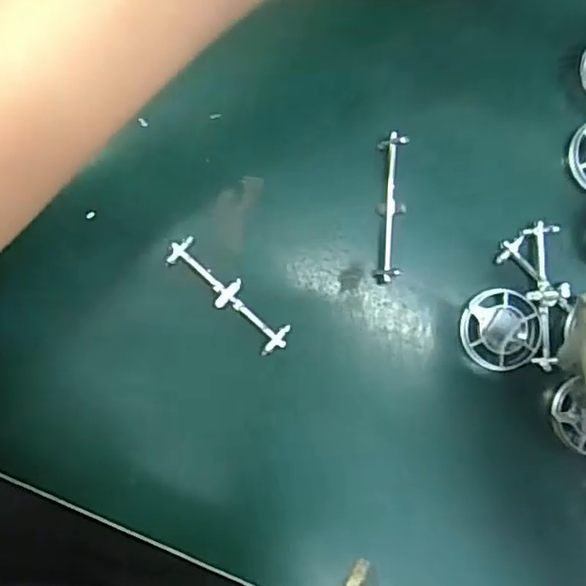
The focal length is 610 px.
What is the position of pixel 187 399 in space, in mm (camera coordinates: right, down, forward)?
(-59, 59, 337)

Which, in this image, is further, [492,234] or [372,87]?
[492,234]

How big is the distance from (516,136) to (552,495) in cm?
18.9

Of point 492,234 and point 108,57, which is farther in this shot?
point 492,234

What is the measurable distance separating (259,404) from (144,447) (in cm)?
6.7

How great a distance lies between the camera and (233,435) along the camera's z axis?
34.2cm

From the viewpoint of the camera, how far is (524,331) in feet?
0.96

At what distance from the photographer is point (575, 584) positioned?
30.9cm

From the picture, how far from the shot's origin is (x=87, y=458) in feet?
1.03

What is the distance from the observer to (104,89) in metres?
0.20

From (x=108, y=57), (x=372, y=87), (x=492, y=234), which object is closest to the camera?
(x=108, y=57)

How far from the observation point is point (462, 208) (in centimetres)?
34.3

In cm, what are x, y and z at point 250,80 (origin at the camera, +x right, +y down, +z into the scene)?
(-2.1, -10.8, 30.7)

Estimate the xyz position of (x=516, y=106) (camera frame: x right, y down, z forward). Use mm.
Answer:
(121, -101, 328)

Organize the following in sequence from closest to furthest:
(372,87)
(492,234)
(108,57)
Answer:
(108,57), (372,87), (492,234)

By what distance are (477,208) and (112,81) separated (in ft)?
0.71

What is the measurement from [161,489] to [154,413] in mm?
40

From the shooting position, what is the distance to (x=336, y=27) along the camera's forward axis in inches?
12.01

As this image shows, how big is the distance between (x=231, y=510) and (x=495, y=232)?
8.28 inches

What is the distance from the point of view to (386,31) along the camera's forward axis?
0.999 feet

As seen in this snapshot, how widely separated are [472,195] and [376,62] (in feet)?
0.30

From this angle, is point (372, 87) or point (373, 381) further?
point (373, 381)

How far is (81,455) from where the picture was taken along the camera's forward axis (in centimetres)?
31.2
